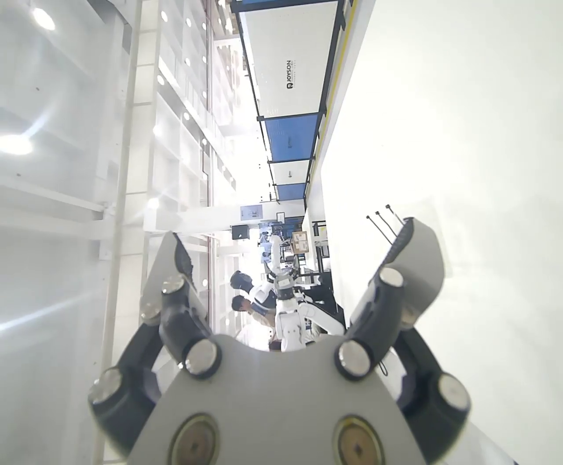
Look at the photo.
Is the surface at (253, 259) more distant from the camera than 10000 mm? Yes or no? no
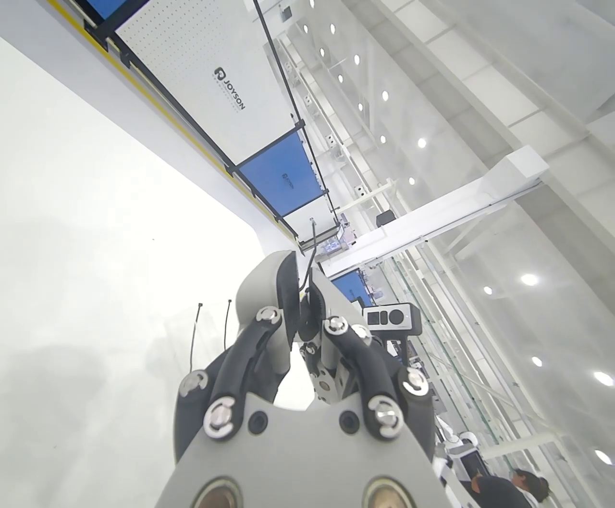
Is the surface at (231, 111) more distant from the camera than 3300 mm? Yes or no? no
